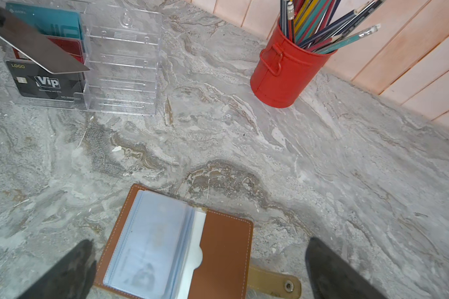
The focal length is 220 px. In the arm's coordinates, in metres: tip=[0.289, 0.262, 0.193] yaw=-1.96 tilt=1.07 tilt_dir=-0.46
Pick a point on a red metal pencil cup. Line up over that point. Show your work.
Red metal pencil cup: pixel (289, 65)
Where the gripper would land: (177, 271)
Offset right in the image ≈ 0.150 m
Offset up in the image ≈ 0.239 m
Image right, in the arm's axes = (cos(yaw), sin(yaw)) = (cos(-1.96), sin(-1.96)) = (-0.379, -0.925)
Image up, in the arm's axes = (-sin(yaw), cos(yaw)) = (0.925, -0.379)
Move = offset right × image right + offset up × image up = 0.150 × (-0.379, -0.925) + 0.239 × (0.925, -0.379) = (0.164, -0.229) m
New position = tip + move = (0.289, 0.262) + (0.164, -0.229) = (0.453, 0.033) m
Distance to move = √(0.164² + (-0.229)²) = 0.282 m
Lined up to begin with (within 0.02 m)? 0.282 ≥ 0.02, so no
